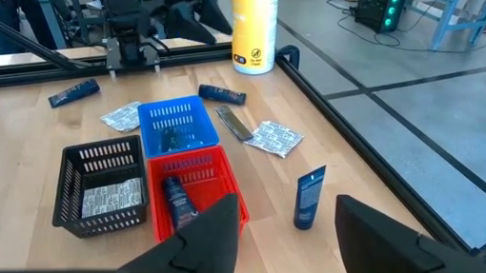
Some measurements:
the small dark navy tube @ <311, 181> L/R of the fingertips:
right
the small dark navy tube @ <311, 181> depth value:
0.382 m
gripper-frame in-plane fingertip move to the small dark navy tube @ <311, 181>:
0.050 m right, then 0.109 m down
